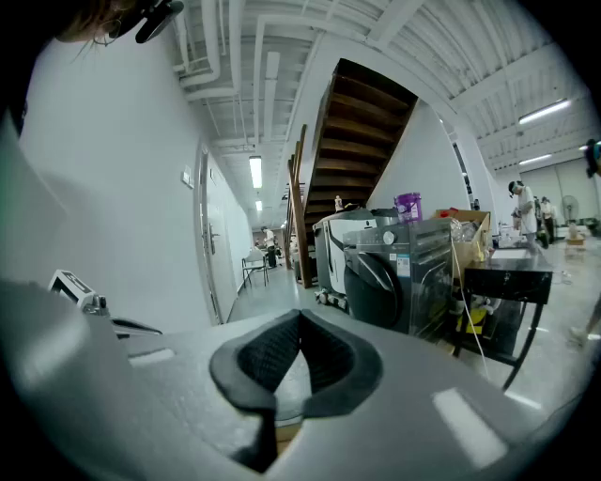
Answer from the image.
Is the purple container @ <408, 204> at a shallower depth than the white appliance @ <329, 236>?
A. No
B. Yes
B. Yes

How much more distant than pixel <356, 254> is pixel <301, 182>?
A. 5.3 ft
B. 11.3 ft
A. 5.3 ft

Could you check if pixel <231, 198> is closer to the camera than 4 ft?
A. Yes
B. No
B. No

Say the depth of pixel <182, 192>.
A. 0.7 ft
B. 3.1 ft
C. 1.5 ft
B. 3.1 ft

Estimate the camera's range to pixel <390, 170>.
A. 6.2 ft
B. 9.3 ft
A. 6.2 ft

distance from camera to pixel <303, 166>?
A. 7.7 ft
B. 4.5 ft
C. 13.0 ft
A. 7.7 ft

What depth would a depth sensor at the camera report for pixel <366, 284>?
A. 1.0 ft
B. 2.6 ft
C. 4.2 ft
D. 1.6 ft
B. 2.6 ft

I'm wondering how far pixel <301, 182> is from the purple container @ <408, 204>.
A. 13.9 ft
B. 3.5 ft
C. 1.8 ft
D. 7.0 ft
D. 7.0 ft

